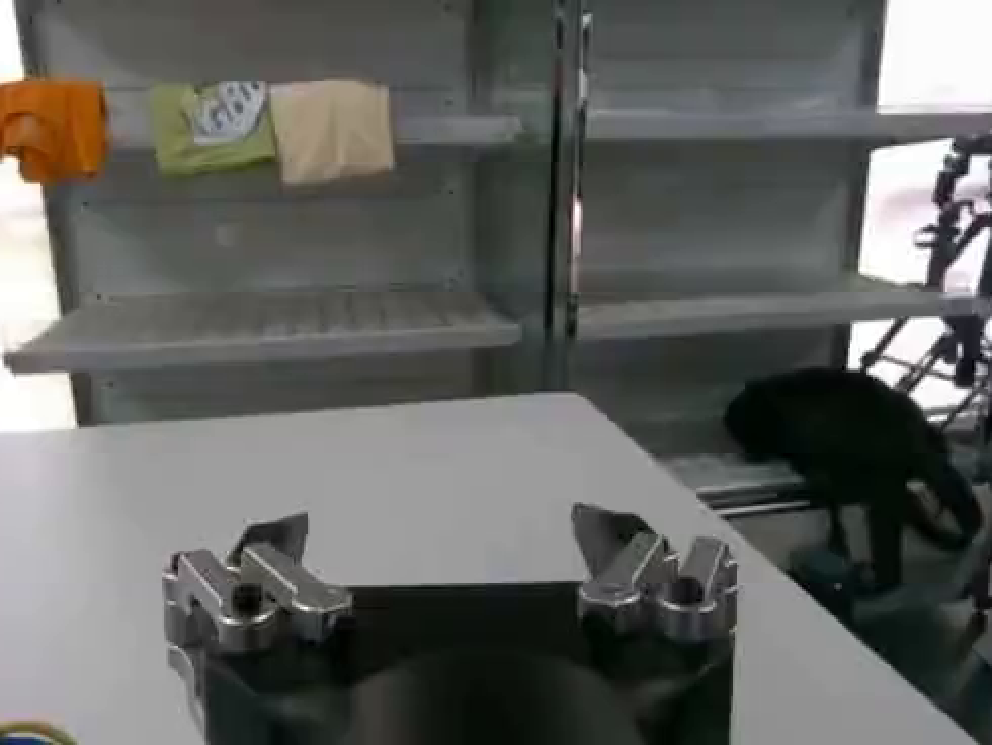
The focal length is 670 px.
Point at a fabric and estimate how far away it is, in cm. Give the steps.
Pixel: (41, 114)
Endpoints: (38, 80), (48, 183)
Span in pixels = √((48 - 38)² + (183 - 80)²) = 103 px
Actual span ≈ 15.2 cm
Distance = focal length · actual span / span in pixels = 670 · 15.2 / 103 = 98.9 cm
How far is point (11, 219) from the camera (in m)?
1.598
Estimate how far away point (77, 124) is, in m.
1.039
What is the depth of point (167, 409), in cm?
154.8
